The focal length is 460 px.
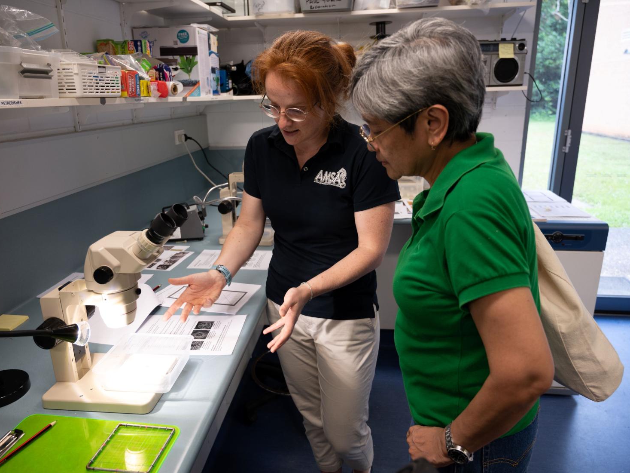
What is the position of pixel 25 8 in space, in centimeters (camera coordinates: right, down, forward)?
(-96, -75, 149)

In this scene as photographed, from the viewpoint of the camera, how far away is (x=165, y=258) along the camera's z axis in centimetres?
208

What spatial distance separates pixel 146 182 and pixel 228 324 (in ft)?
4.04

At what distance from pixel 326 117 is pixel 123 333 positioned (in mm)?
923

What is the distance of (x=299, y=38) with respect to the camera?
136 centimetres

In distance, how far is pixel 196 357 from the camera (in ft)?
4.25

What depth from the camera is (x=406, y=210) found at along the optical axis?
272cm

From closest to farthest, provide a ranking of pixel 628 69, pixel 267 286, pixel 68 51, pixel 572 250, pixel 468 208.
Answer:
pixel 468 208, pixel 68 51, pixel 267 286, pixel 572 250, pixel 628 69

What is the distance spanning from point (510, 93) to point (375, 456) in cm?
243

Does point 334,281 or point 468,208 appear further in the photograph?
point 334,281

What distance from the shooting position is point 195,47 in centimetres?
214

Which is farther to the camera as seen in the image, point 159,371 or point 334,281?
point 334,281

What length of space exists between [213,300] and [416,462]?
0.98m

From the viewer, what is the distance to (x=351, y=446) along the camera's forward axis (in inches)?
64.3

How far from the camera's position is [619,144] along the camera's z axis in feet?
10.9

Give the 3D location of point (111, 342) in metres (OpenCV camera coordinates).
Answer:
(-0.61, 0.32, 1.36)

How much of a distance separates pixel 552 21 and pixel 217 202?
2.51 m

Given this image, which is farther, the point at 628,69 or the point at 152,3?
the point at 628,69

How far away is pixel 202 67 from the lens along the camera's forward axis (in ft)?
7.26

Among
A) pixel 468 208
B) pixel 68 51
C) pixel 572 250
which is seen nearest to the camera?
pixel 468 208

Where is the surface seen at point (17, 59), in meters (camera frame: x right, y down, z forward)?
(-0.65, -0.38, 0.98)

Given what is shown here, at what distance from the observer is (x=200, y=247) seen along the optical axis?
2.24 metres

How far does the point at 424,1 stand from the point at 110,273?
7.75 feet
